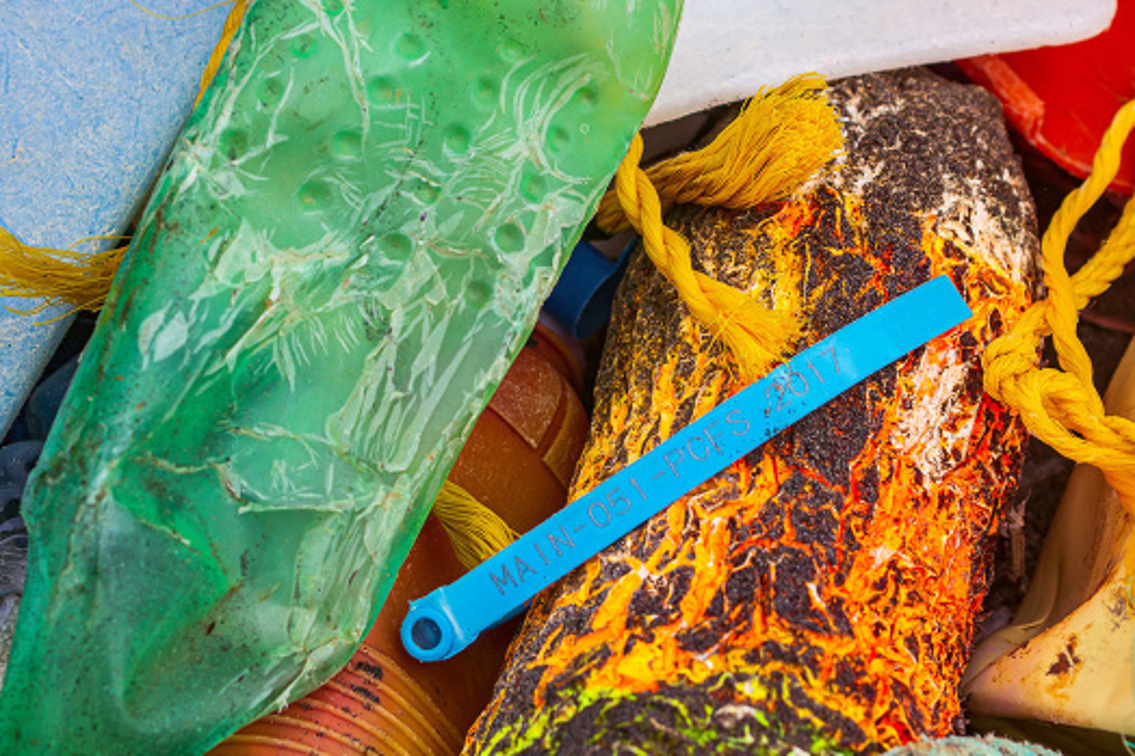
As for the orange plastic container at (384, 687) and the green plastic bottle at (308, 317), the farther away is the orange plastic container.
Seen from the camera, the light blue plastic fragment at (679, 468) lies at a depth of 288 mm.
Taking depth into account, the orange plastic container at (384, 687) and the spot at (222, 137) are 110 mm apart.
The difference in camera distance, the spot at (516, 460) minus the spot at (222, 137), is 70 mm.
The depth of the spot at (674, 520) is 285 mm.
